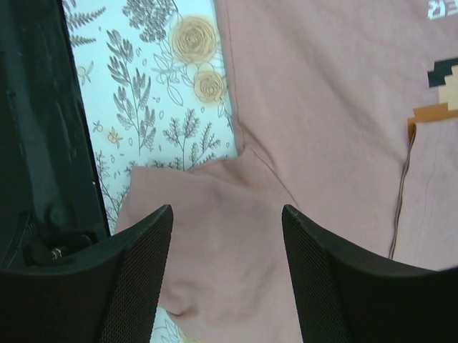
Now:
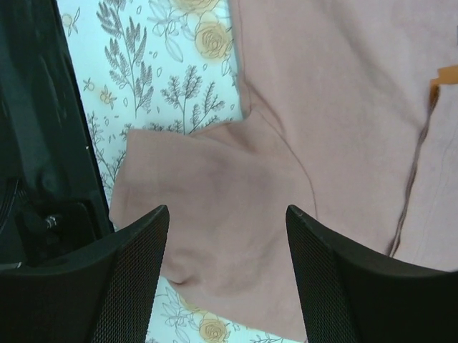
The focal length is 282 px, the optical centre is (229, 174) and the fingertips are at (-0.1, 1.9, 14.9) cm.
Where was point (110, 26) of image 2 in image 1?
[119, 76]
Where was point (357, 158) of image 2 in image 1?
[345, 191]
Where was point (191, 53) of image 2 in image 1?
[190, 98]
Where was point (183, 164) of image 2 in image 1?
[182, 198]
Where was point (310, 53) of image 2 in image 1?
[297, 96]
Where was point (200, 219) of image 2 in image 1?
[198, 249]
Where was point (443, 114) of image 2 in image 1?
[421, 150]
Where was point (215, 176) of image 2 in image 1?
[213, 208]
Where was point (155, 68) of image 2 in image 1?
[158, 111]
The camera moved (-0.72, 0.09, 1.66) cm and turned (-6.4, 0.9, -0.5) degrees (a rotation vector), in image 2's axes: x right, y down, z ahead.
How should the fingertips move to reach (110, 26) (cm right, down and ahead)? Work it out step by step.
Match in image 1: (119, 76)
Lens distortion: small, but there's too little parallax to triangulate reliably
Depth ≈ 21.6 cm
Right of the camera ≈ -9.2 cm
Down from the camera ≈ -11.6 cm
Offset = (right, down, depth) − fingertips = (-9.2, -11.6, 21.6) − (-0.1, 1.9, 14.9) = (-9.1, -13.5, 6.7) cm
Between the fingers? no
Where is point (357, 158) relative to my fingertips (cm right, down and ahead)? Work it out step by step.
Match in image 1: (345, 191)
Lens distortion: small
Corrected for the turn = (345, 191) rotated by (6.4, -0.9, 0.5) degrees = (340, 160)
Disparity in x = 340 − 357 = -17 px
Pixels from centre = 340 − 229 = 111 px
Depth = (focal length × move right − pixels from centre × move ahead) / disparity = (282 × (-0.72) − 111 × 1.66) / (-17) = (-203.04 − 184.26) / (-17) = -387.3 / (-17) = 22.8 cm
Right of the camera = (x − centre x) × depth / focal length = (357 − 229) × 22.8 / 282 = 10.3 cm
Down from the camera = (y − centre y) × depth / focal length = (158 − 174) × 22.8 / 282 = -1.3 cm
Offset = (right, down, depth) − fingertips = (10.3, -1.3, 22.8) − (-0.1, 1.9, 14.9) = (10.4, -3.2, 7.9) cm
Between the fingers? no
